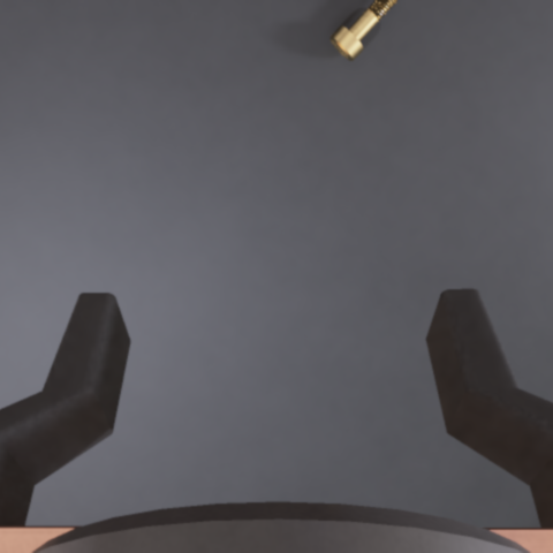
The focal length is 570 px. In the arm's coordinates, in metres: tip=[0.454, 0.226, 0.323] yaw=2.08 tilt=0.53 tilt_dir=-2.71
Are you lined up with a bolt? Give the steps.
Bolt: pixel (360, 29)
Spot straight below the gripper: (257, 166)
Gap right in the image: about 0.060 m
Gap up in the image: about 0.077 m
Image right, in the arm's axes = (cos(yaw), sin(yaw)) = (cos(2.08), sin(2.08)) = (-0.487, 0.873)
Image up, in the arm's axes = (-sin(yaw), cos(yaw)) = (-0.873, -0.487)
Move = gap right * image right + gap up * image up = 0.060 * (-0.487, 0.873) + 0.077 * (-0.873, -0.487) = (-0.096, 0.015) m
New position = tip + move = (0.454, 0.226) + (-0.096, 0.015) = (0.358, 0.241) m
Distance to move = sqrt((-0.096)^2 + 0.015^2) = 0.097 m
Lined up (within 0.02 m)? 0.097 >= 0.02, so no
